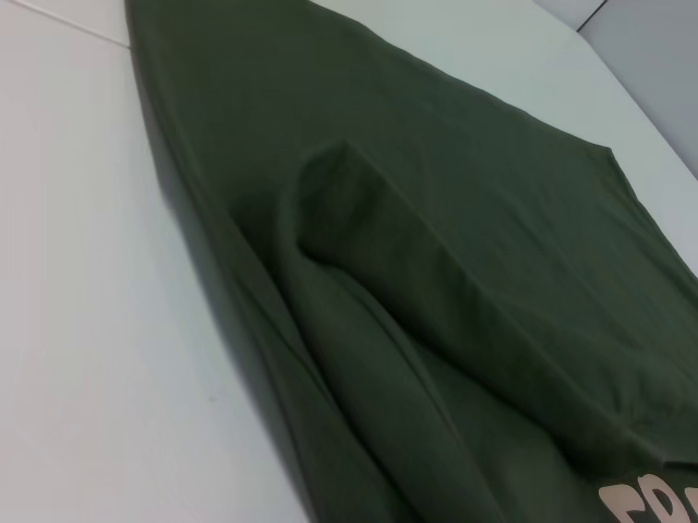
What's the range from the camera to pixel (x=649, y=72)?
approximately 992 millimeters
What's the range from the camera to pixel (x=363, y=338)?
approximately 253 millimeters
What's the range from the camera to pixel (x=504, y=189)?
approximately 463 millimeters
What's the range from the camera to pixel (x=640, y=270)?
approximately 528 millimeters
